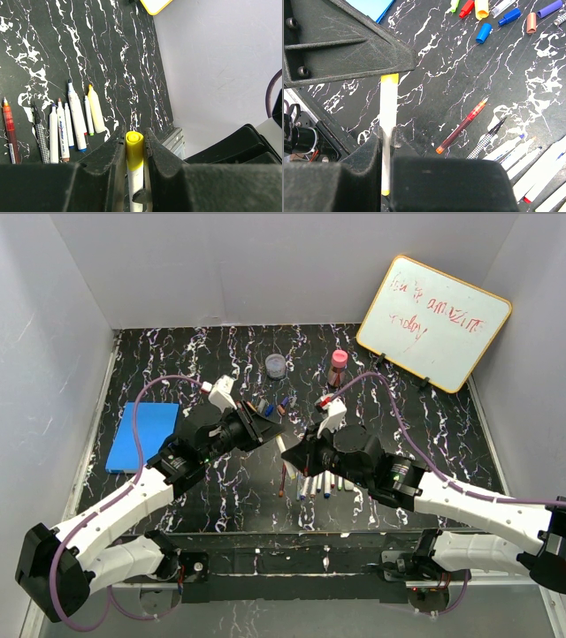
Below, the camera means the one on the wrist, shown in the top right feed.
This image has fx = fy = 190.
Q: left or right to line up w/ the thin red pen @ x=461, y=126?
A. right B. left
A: A.
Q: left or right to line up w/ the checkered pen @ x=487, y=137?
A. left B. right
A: B.
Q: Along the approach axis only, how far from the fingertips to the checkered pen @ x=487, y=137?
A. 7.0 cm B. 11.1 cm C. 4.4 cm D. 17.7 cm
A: A.
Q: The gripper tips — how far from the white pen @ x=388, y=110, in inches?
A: 0.8 in
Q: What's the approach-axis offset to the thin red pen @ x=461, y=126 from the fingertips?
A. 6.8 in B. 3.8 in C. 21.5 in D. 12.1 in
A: B.
